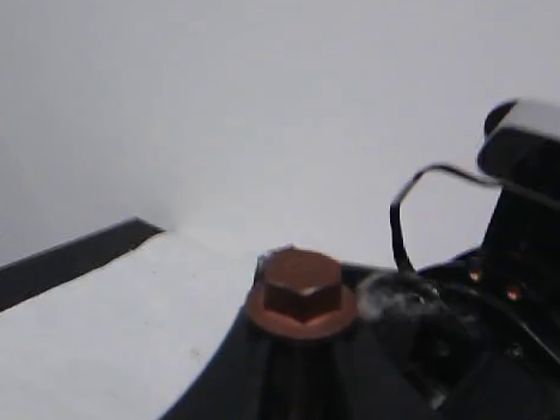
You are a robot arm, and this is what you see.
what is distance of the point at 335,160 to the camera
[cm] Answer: 72.3 cm from the camera.
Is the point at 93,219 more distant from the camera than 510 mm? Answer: yes
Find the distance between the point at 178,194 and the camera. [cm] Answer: Maybe 84.5 cm.
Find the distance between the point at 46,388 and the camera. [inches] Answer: The depth is 22.0 in.
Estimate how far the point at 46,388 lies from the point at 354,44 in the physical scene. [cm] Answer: It comes to 46.9 cm.
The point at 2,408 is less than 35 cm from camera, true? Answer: no
